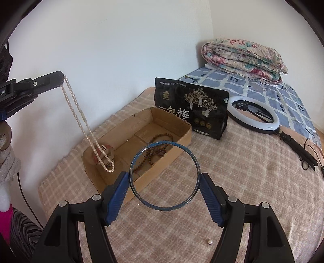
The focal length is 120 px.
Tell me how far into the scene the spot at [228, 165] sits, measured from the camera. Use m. Estimated at 0.276m.
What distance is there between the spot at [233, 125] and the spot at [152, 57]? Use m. I get 0.518m.
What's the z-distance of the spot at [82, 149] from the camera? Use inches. The spot at [82, 149] sits about 15.1in away.
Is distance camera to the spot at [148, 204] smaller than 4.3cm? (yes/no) No
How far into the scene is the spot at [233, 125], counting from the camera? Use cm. Close to 36.9cm.
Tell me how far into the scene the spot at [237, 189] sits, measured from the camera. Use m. It's roughly 0.230m from the lens.
